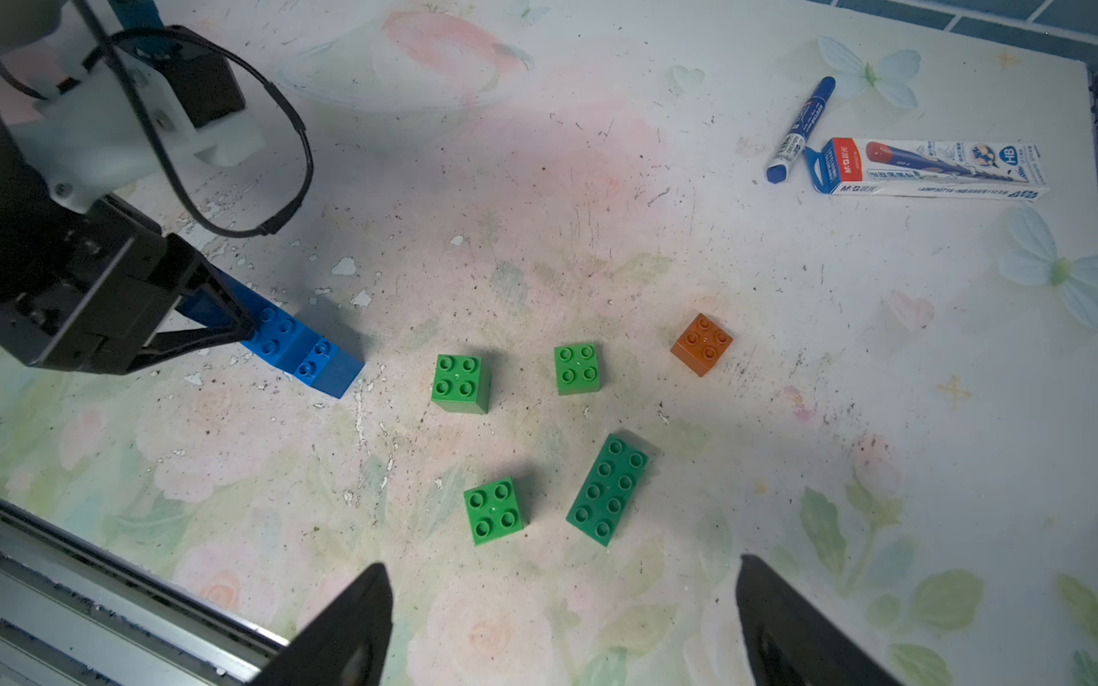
Which direction, right or left from the camera's perspective, does the square green brick @ (x=493, y=510) travel if someone pushes it directly away from the orange brick @ (x=703, y=341)?
A: right
B: left
=> B: left
From the camera's angle, does the square green brick @ (x=493, y=510) head right if it's pushed at the orange brick @ (x=703, y=341)?
A: no
B: yes
=> B: yes
